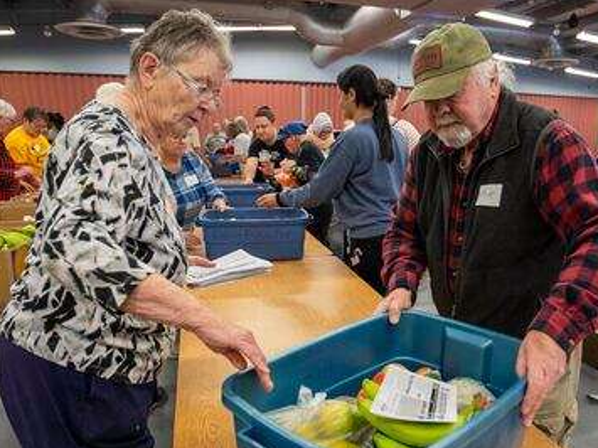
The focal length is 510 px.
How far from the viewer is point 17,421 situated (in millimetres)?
1177

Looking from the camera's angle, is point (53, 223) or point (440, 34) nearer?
point (53, 223)

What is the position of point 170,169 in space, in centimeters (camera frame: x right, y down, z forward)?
(-54, -23, 225)

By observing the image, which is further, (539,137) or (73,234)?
(539,137)

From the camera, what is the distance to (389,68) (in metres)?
12.7

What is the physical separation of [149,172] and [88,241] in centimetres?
21

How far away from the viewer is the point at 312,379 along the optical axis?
38.4 inches

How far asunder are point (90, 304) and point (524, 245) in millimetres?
974

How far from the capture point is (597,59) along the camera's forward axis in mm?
14409

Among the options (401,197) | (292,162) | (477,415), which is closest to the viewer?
(477,415)

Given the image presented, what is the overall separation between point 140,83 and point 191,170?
177cm

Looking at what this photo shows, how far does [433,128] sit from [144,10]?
8.31 m

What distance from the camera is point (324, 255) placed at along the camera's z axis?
9.08ft

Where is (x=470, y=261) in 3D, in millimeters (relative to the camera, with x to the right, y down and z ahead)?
(435, 95, 1237)

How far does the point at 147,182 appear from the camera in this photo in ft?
3.40

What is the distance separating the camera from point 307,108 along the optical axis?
12.5 m

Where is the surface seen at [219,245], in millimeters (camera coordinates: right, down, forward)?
(-368, 102, 2484)

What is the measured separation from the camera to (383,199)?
2.65 m

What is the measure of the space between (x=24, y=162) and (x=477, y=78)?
5.69 m

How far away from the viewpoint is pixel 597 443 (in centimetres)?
242

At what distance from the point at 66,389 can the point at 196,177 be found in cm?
188

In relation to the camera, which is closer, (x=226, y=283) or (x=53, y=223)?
(x=53, y=223)

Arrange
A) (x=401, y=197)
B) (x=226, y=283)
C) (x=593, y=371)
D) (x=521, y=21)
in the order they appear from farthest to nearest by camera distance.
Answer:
(x=521, y=21), (x=593, y=371), (x=226, y=283), (x=401, y=197)
